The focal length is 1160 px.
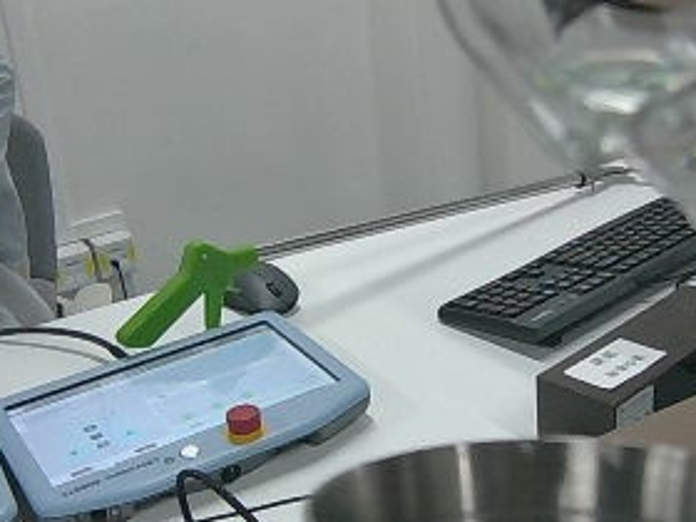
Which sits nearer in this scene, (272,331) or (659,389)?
(659,389)

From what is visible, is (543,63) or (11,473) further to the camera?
(11,473)

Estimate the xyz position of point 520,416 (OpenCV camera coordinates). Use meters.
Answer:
(0.154, 0.139, 1.018)

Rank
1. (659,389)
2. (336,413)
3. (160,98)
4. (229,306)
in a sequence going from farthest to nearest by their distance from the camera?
(160,98), (229,306), (336,413), (659,389)

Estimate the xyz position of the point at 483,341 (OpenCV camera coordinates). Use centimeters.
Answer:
(13.7, 8.2, 116.2)

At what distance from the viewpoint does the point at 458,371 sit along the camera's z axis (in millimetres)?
1106

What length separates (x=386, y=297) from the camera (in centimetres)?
128.1

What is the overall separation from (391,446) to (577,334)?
0.260 m

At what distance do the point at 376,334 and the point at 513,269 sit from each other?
0.209 meters

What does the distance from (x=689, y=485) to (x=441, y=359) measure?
1.012 meters

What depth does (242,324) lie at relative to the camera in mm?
1169

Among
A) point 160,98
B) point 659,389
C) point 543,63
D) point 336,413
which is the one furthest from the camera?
point 160,98

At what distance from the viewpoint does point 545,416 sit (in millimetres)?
948

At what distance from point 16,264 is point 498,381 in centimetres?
64.9

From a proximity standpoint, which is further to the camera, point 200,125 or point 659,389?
point 200,125

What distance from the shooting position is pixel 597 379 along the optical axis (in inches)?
36.61

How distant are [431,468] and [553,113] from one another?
1.73 inches

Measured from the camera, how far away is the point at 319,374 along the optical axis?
3.495 feet

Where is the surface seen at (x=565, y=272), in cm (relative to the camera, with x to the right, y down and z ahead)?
(23.5, 1.2, 123.3)

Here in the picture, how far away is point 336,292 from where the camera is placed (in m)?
1.307

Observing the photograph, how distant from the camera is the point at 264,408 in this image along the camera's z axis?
101.5cm

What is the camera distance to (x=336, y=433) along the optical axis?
1.016m

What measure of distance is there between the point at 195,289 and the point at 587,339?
0.392 meters
